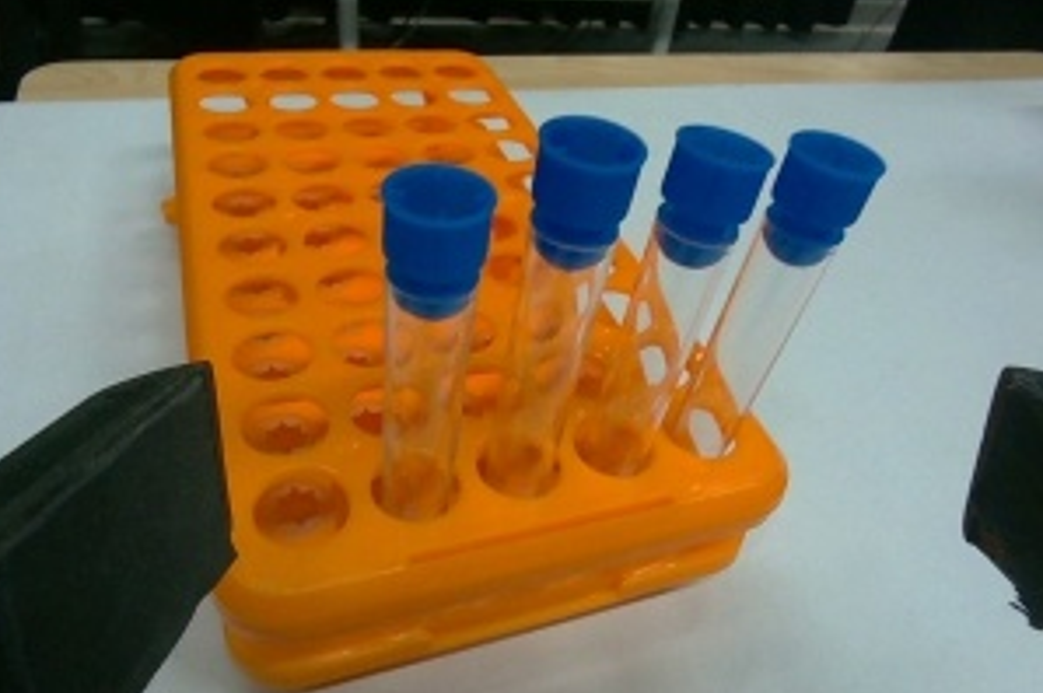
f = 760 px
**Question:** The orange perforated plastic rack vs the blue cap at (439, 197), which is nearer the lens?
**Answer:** Should be the blue cap.

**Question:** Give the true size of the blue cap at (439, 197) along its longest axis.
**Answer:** Approximately 22 millimeters.

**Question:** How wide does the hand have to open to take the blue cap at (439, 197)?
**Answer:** Maybe 15 millimeters.

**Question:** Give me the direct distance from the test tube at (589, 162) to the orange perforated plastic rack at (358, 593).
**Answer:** About 86 millimeters apart.

